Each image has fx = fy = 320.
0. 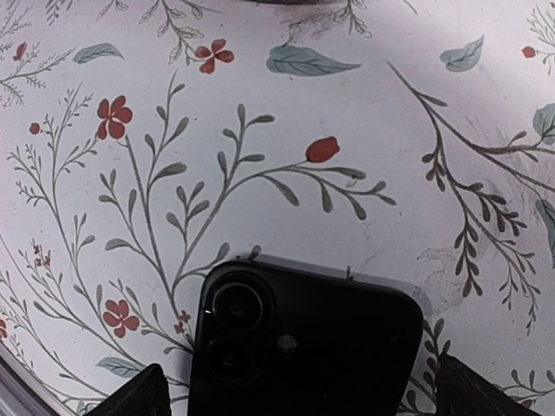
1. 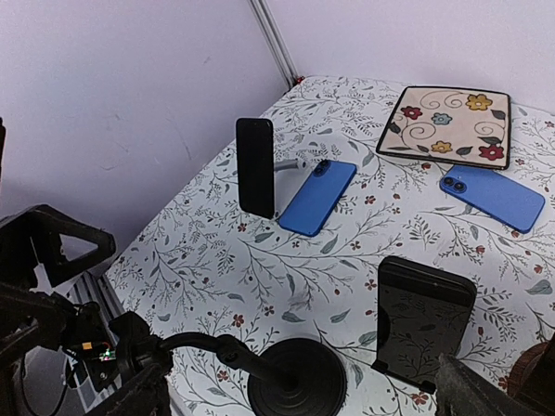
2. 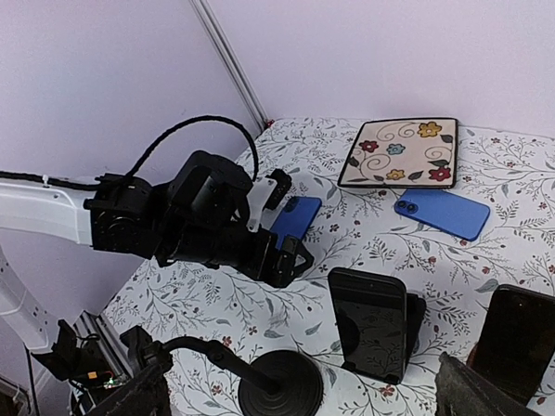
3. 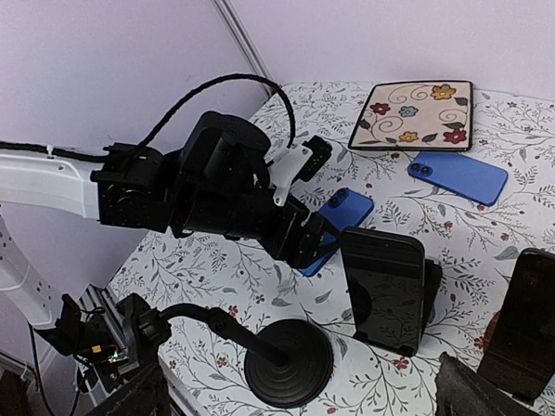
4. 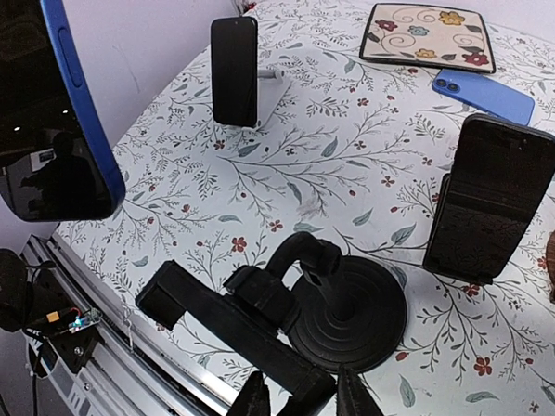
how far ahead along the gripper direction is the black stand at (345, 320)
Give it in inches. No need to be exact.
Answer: Roughly 6 in
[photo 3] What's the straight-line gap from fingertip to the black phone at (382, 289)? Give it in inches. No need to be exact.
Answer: Roughly 7 in
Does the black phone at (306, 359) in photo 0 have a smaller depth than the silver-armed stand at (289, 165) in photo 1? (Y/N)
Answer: Y
